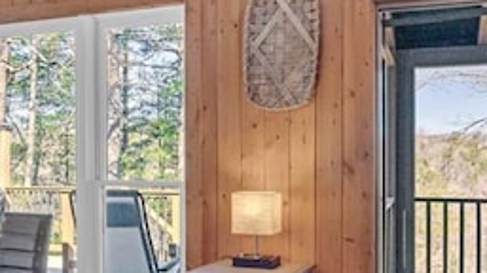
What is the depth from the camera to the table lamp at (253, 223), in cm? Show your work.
Edge pixels: (256, 190), (256, 268)
Real size across the view ≈ 36.5 cm
Apparent size = 268 - 190 = 78 px
Focal length ≈ 560 px
Depth = focal length * real size / apparent size = 560 * 36.5 / 78 = 262.1 cm
